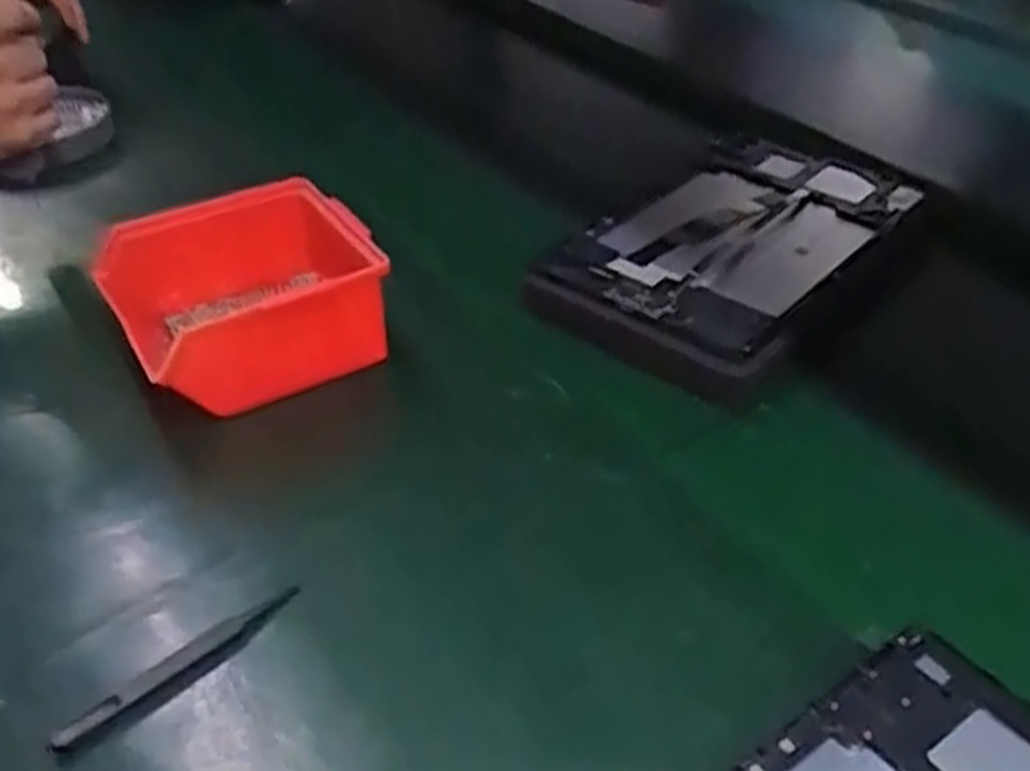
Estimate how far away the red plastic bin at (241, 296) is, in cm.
56.2
